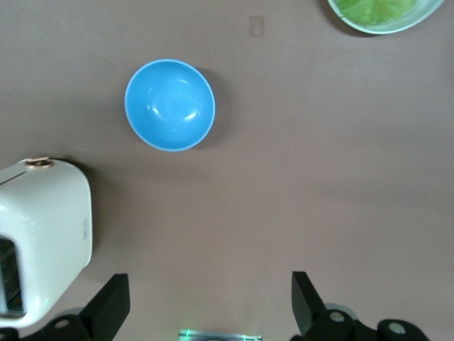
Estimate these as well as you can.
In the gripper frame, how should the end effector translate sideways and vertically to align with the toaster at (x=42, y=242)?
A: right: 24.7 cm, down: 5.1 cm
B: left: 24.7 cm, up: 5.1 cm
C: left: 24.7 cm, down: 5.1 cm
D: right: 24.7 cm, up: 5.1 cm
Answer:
C
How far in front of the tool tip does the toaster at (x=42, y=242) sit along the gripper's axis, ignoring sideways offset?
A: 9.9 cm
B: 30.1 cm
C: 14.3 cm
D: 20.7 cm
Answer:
D
